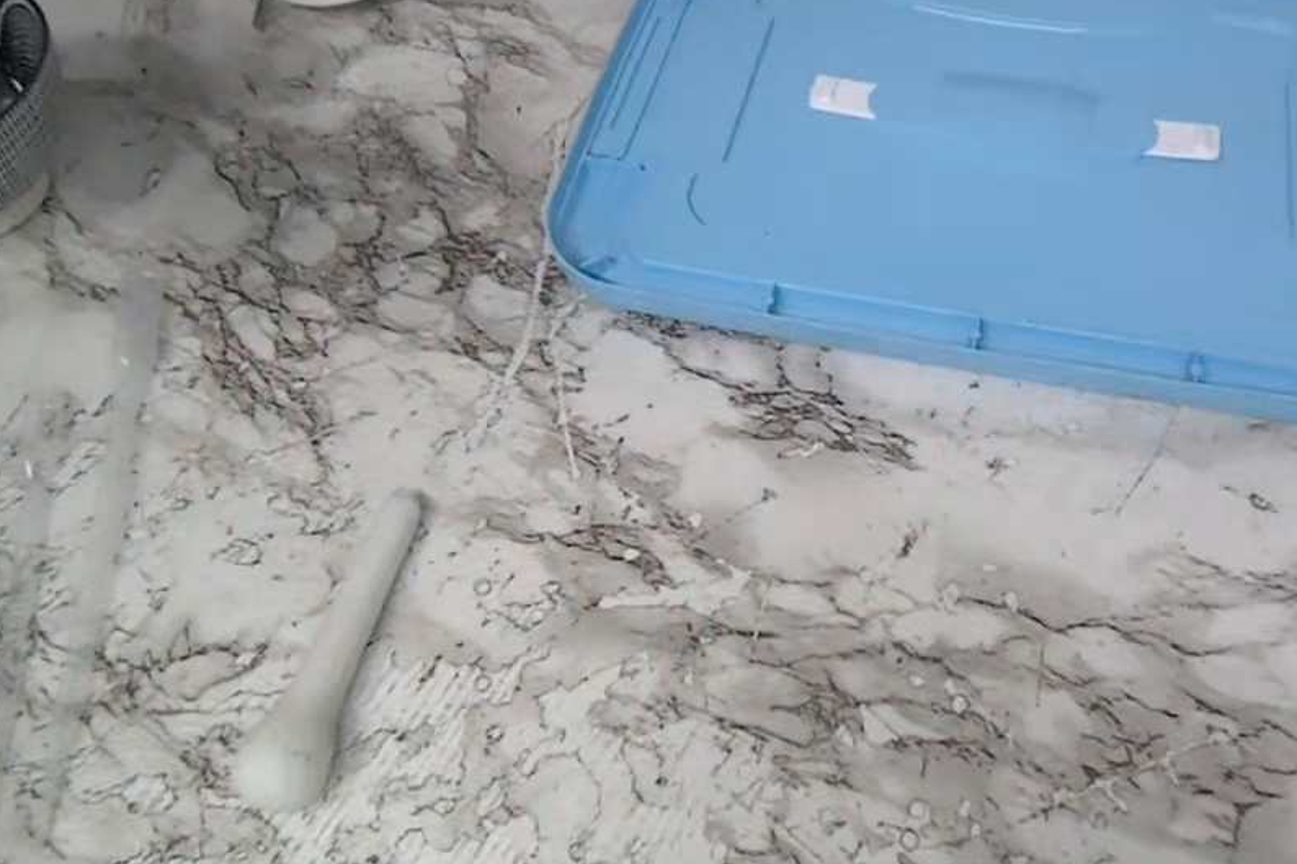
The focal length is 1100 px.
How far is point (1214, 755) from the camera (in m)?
0.313
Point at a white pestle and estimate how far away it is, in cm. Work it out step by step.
Location: (288, 755)
Edges: (267, 810), (371, 521)
Apparent size = √((371 - 267)² + (810 - 521)²) = 307 px
True size ≈ 9.1 cm
Depth = focal length · true size / apparent size = 1100 · 9.1 / 307 = 32.6 cm
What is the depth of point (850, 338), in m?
0.388
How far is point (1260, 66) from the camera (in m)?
0.457
